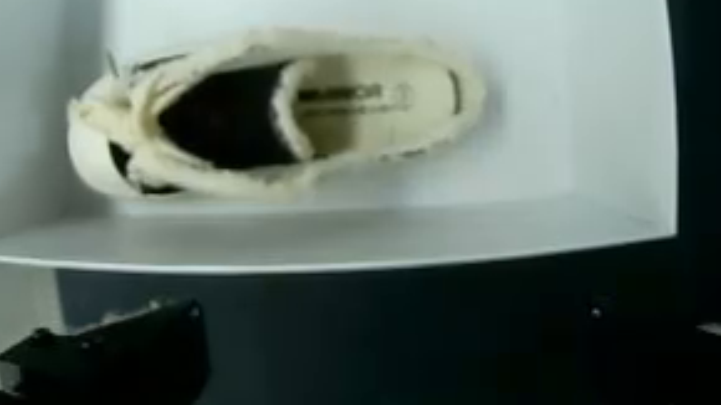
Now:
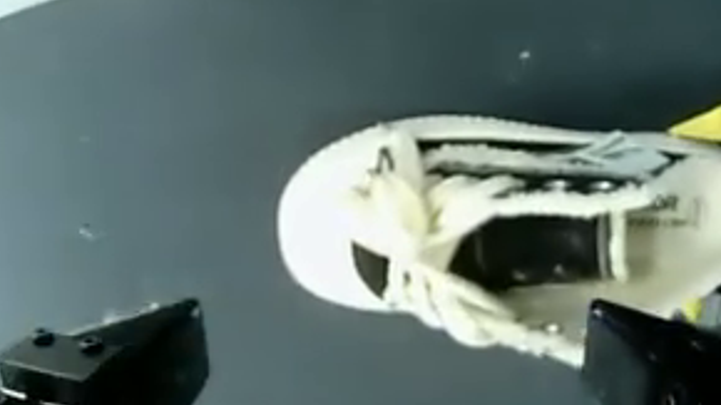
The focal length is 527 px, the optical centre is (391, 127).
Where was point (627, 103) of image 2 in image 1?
out of view
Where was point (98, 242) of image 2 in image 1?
out of view
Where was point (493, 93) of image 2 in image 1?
out of view
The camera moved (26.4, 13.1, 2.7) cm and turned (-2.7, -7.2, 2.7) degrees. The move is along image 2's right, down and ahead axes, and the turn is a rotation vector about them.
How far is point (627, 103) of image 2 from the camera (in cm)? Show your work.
Match in image 1: out of view, so can't triangulate
Depth ~ 27.8 cm
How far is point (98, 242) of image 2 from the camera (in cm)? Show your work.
Match in image 1: out of view, so can't triangulate
Depth ~ 32.1 cm
